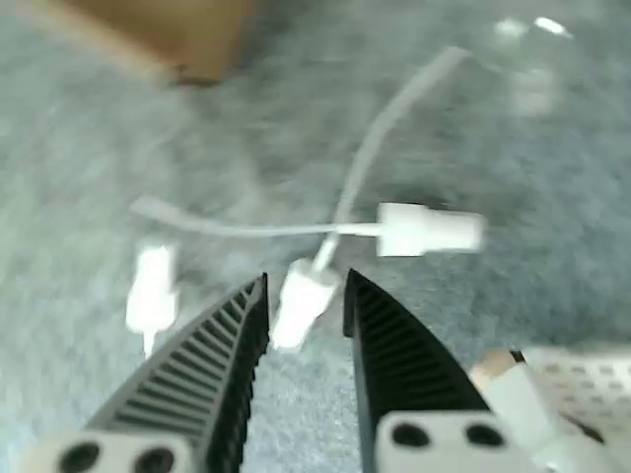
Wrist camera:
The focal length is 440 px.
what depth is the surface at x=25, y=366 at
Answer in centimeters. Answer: approx. 26.0cm
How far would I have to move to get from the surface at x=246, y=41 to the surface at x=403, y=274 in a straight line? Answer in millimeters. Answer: approx. 124mm
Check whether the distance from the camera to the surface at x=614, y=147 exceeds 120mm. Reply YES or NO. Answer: YES
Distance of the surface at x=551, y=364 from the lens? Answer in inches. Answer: approx. 7.5in
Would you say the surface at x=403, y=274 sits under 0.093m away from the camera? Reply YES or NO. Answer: NO
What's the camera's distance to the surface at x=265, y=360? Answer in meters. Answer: approx. 0.230m
